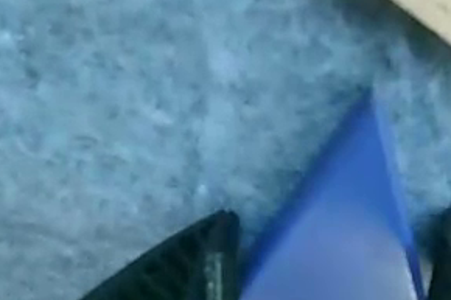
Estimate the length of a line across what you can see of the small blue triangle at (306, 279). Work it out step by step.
True size ≈ 2.9 cm
Opposite edges: (241, 294), (415, 256)
Size in pixels = √((415 - 241)² + (294 - 256)²) = 178 px
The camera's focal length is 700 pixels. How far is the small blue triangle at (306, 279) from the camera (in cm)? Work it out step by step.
Depth = focal length × true size / size in pixels = 700 × 2.9 / 178 = 11.4 cm
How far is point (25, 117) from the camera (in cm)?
10.8
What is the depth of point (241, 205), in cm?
11.5
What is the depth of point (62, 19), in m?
0.101
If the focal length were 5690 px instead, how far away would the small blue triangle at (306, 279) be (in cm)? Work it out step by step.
Depth = focal length × true size / size in pixels = 5690 × 2.9 / 178 = 92.7 cm
